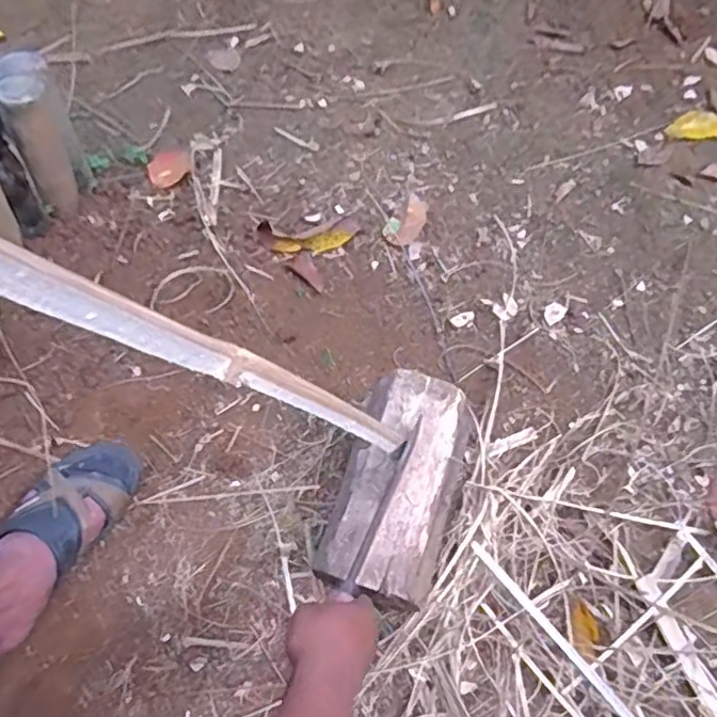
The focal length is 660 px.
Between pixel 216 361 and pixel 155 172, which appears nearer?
pixel 216 361

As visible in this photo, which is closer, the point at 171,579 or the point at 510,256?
the point at 171,579

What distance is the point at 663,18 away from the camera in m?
1.436

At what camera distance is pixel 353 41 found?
138.9cm

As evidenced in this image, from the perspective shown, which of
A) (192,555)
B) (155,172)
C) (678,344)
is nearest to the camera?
(192,555)

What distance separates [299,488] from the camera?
84.9cm

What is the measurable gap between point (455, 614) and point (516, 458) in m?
0.234

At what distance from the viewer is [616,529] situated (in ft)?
2.621

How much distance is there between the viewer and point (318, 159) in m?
1.200

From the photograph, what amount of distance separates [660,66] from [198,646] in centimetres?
131.9

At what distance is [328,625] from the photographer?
53.6 cm

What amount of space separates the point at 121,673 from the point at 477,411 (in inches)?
22.15

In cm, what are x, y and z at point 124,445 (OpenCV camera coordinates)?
(-30.0, 11.9, 86.4)

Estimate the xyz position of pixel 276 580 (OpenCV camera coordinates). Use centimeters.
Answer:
(-10.1, 27.9, 79.1)

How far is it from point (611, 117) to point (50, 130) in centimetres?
92.9

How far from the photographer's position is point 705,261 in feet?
3.528

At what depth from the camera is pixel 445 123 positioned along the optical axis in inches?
49.48

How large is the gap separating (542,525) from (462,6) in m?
1.114

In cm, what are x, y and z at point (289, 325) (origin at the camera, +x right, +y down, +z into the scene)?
(-9.7, -3.7, 98.8)

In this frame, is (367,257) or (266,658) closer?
(266,658)

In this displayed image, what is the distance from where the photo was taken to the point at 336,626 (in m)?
0.537

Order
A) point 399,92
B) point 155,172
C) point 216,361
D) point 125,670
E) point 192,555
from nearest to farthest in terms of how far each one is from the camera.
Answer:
point 216,361
point 125,670
point 192,555
point 155,172
point 399,92

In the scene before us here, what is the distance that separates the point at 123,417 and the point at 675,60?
121.5cm
